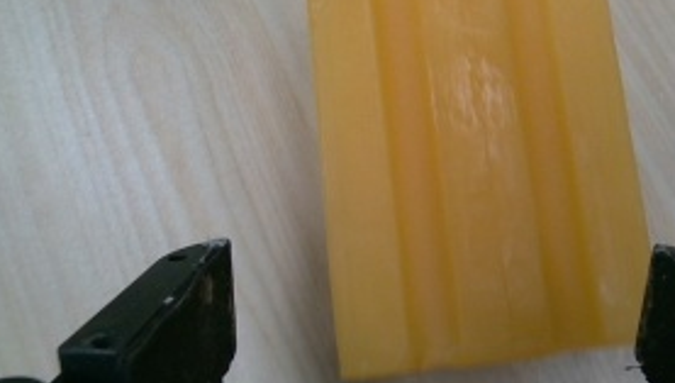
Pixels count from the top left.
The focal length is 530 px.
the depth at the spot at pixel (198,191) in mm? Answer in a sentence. Its depth is about 149 millimetres.
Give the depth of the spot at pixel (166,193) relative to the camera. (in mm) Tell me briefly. 149 millimetres.
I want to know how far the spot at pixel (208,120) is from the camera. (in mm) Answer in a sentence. The depth is 153 millimetres.
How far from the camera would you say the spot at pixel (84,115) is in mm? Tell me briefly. Roughly 154 millimetres.
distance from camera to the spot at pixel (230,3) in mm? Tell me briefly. Estimated at 159 millimetres.
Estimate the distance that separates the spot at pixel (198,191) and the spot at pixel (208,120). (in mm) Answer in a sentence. My estimate is 20 millimetres.
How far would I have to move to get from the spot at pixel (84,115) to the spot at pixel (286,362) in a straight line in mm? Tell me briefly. 88 millimetres or so.
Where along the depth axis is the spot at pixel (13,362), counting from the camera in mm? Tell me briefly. Roughly 142 millimetres.
